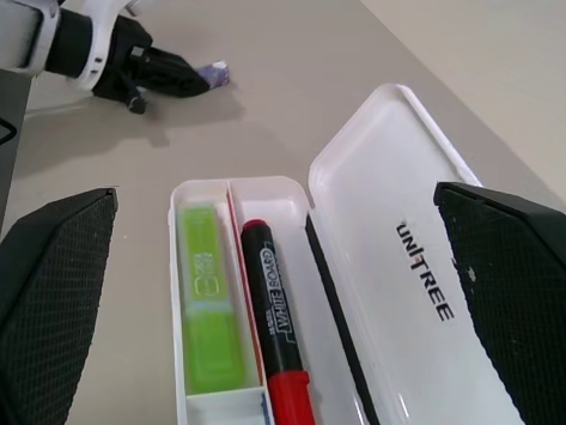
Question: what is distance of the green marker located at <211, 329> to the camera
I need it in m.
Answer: roughly 0.24m

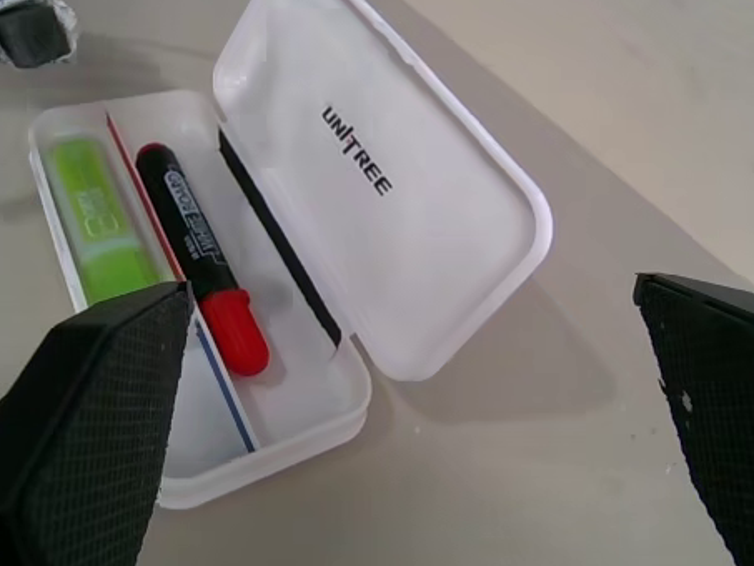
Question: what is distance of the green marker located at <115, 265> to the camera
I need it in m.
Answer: roughly 0.26m

